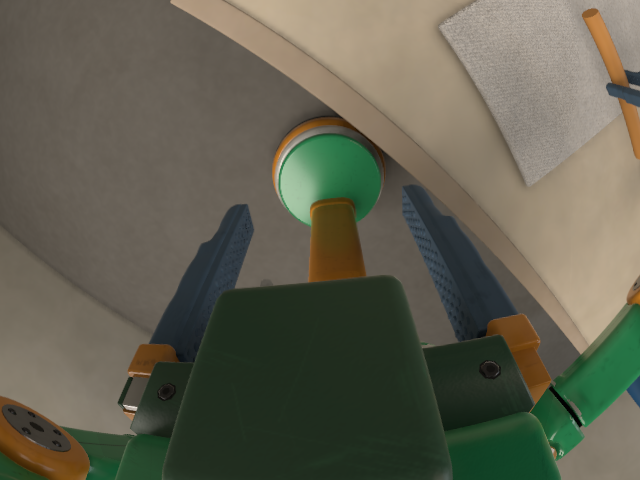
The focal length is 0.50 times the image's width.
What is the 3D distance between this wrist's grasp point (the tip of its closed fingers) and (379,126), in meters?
0.295

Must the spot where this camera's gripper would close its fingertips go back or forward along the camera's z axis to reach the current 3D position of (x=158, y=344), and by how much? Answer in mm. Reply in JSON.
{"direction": "back", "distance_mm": 87}

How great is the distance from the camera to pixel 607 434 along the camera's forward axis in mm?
1643

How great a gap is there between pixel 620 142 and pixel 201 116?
1294 millimetres

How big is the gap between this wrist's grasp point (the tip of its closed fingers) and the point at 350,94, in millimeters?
289

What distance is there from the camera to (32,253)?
57.78 inches

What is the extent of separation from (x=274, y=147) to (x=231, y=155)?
177 millimetres

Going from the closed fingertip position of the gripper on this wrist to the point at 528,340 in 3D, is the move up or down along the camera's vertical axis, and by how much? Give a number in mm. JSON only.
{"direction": "down", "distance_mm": 42}

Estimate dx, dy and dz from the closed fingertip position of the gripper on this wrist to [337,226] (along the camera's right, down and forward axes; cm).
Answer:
(4.8, -2.2, 76.0)

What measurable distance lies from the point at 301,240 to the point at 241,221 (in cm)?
126.1

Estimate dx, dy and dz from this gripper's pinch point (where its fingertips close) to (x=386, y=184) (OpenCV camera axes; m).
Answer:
(0.267, -0.209, 1.102)

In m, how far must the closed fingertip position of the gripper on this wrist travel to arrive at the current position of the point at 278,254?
1.301

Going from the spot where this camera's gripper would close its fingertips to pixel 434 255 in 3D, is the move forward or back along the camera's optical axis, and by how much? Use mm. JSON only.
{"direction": "back", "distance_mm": 56}

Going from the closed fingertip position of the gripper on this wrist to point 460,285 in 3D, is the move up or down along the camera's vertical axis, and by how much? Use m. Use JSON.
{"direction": "down", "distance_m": 0.031}

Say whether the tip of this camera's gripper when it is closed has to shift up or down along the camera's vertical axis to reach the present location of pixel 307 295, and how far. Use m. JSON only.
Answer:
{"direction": "down", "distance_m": 0.025}

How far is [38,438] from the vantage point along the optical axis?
0.091m

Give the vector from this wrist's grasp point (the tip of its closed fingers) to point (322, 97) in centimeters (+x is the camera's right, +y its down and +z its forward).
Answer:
(0.0, -17.2, 22.8)

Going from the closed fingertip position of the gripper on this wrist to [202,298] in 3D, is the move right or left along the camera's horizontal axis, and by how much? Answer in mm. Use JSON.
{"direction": "left", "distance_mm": 43}

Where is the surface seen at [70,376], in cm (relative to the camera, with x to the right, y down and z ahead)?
(-131.8, 72.1, 122.1)

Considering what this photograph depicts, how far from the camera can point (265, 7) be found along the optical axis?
33.4 centimetres
